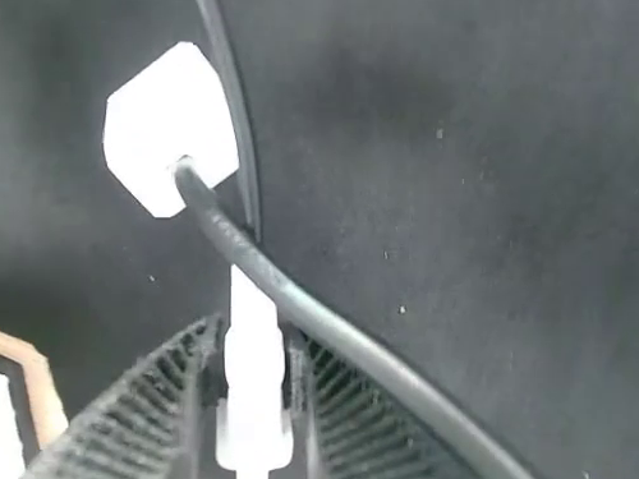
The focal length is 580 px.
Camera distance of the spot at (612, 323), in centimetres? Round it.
22
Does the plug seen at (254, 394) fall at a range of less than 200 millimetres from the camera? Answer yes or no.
Yes
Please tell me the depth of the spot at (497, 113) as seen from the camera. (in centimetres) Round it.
21
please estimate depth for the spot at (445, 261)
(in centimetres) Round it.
22
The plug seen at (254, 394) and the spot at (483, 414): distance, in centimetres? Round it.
15
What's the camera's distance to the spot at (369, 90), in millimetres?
214
